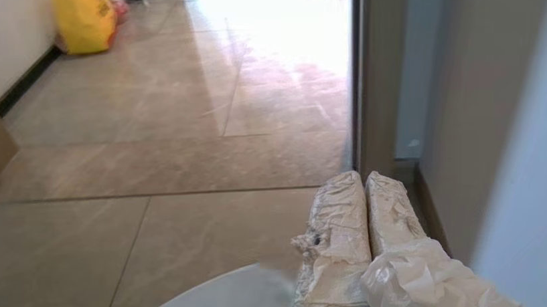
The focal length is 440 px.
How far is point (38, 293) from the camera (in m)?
0.917
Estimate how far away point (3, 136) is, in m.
1.237
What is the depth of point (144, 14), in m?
2.080
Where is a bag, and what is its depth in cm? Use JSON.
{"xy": [84, 13], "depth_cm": 166.6}
